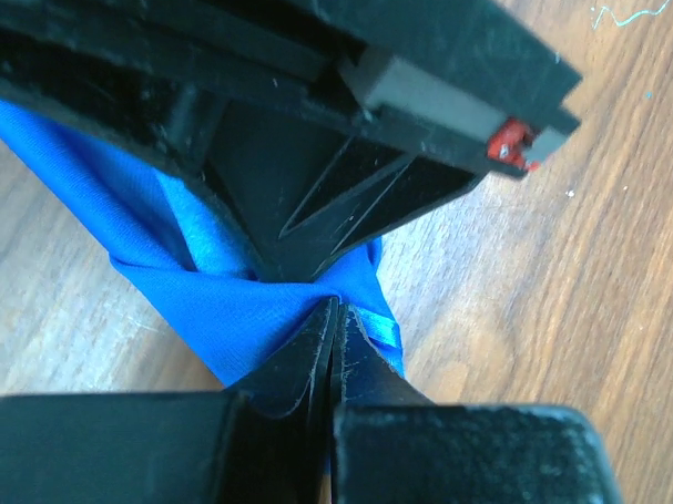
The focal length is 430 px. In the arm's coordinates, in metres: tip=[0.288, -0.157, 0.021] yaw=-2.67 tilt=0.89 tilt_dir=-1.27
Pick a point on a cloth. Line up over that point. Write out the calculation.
Cloth: pixel (161, 237)
Where the gripper would land: (332, 308)
Gap right in the image ≈ -0.058 m
Gap up in the image ≈ 0.025 m
Image right, in the arm's axes = (cos(yaw), sin(yaw)) = (cos(-2.67), sin(-2.67)) = (-0.891, -0.454)
Image up, in the arm's axes = (-sin(yaw), cos(yaw)) = (0.454, -0.891)
Move = gap right × image right + gap up × image up = -0.058 × (-0.891, -0.454) + 0.025 × (0.454, -0.891) = (0.063, 0.004) m
Goal = tip + move = (0.288, -0.157) + (0.063, 0.004) = (0.351, -0.153) m
Length of the move = √(0.063² + 0.004²) = 0.063 m
Already lined up (within 0.02 m)? 0.063 ≥ 0.02, so no
